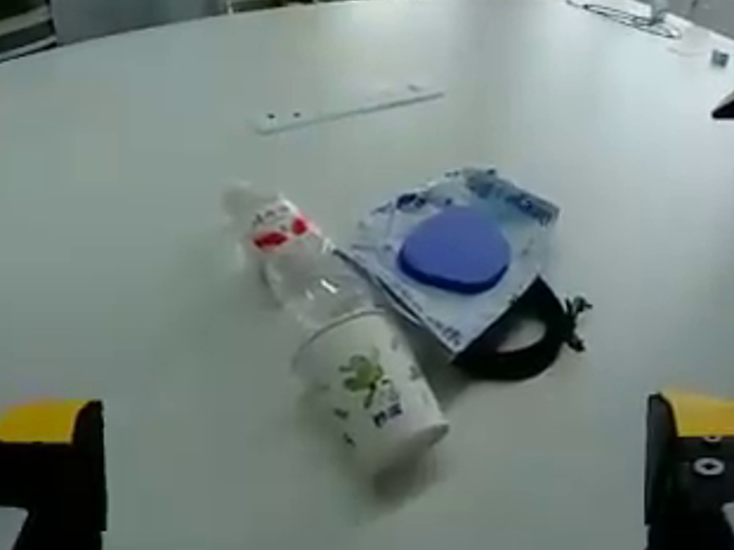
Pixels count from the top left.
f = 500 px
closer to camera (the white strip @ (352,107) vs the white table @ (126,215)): The white table.
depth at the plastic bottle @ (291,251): 35.4 centimeters.
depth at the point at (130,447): 28.1 centimeters.
